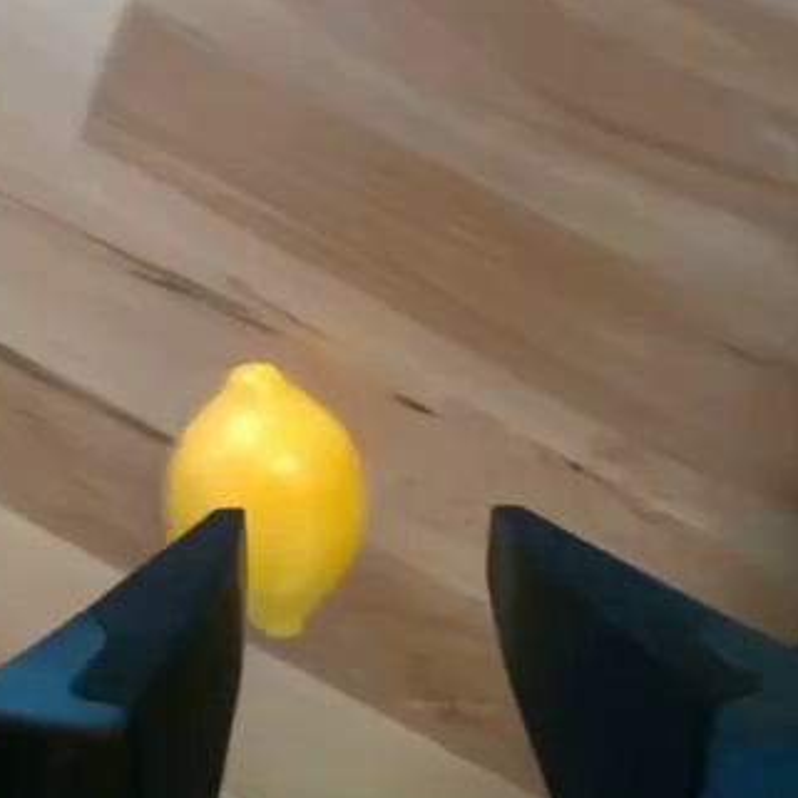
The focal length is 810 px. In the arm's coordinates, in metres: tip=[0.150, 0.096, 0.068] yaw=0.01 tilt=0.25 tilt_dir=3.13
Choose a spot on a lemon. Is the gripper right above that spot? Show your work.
Lemon: pixel (267, 498)
Going straight down, the gripper lands at: (430, 362)
Gap right in the image ≈ -0.028 m
Gap up in the image ≈ -0.019 m
Image right, in the arm's axes = (cos(yaw), sin(yaw)) = (cos(0.01), sin(0.01)) = (1.000, 0.010)
Image up, in the arm's axes = (-sin(yaw), cos(yaw)) = (-0.010, 1.000)
Move = gap right × image right + gap up × image up = -0.028 × (1.000, 0.010) + (-0.019) × (-0.010, 1.000) = (-0.028, -0.019) m
Goal = tip + move = (0.150, 0.096) + (-0.028, -0.019) = (0.122, 0.077) m
Length of the move = √((-0.028)² + (-0.019)²) = 0.034 m
Lined up (within 0.02 m)? 0.034 ≥ 0.02, so no
